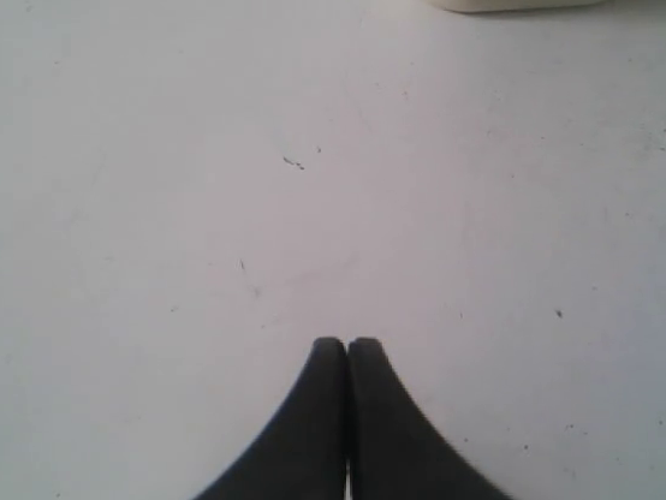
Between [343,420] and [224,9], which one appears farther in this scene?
[224,9]

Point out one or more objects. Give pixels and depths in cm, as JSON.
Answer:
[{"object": "bare table", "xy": [197, 203], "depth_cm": 28.7}]

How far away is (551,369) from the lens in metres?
0.229

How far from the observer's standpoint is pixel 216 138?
0.317 metres

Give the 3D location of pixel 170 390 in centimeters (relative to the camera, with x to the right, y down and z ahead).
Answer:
(-6.1, 5.3, 22.8)

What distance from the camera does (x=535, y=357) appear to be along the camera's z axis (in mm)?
232

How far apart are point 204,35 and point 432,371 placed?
270 millimetres

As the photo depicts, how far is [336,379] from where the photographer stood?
3.84 inches

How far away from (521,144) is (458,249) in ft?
0.267

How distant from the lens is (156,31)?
1.271 feet

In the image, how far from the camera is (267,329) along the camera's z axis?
0.242m

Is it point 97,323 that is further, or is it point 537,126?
point 537,126

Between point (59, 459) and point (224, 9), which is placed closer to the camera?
point (59, 459)

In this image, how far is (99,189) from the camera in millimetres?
295

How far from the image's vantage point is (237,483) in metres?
0.071

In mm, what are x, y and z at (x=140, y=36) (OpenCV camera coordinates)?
(-126, -139, 383)

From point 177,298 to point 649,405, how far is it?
18.8cm

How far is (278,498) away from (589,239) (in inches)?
9.33
